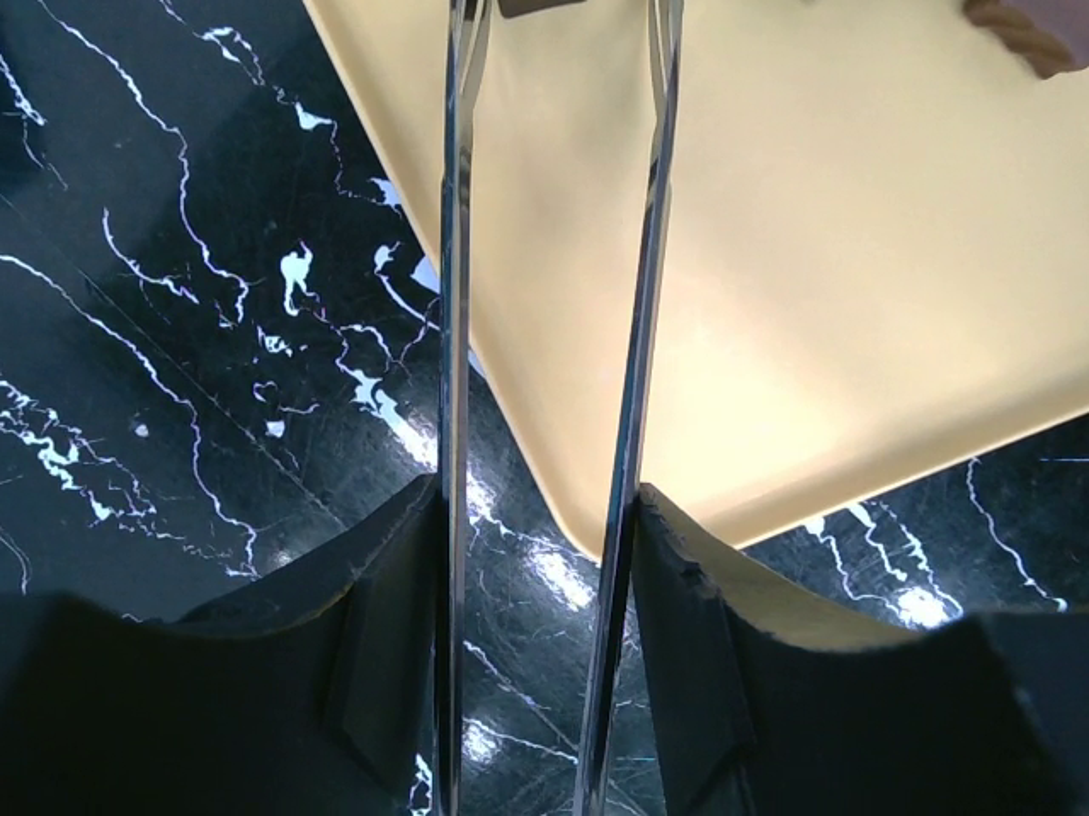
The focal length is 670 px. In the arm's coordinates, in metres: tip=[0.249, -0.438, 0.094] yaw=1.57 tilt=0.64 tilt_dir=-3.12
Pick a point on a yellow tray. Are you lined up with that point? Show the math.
Yellow tray: at (875, 318)
Where the gripper would land if it went straight down: (543, 422)
Gap right in the image ≈ 0.106 m
Gap up in the image ≈ 0.037 m
Image right, in the arm's axes = (cos(yaw), sin(yaw)) = (cos(1.57), sin(1.57)) = (0.001, 1.000)
Image up, in the arm's axes = (-sin(yaw), cos(yaw)) = (-1.000, 0.001)
Move = gap right × image right + gap up × image up = 0.106 × (0.001, 1.000) + 0.037 × (-1.000, 0.001) = (-0.037, 0.106) m
Target = tip + move = (0.249, -0.438) + (-0.037, 0.106) = (0.212, -0.332) m
Length of the move = √((-0.037)² + 0.106²) = 0.112 m
Lined up (within 0.02 m)? 0.112 ≥ 0.02, so no
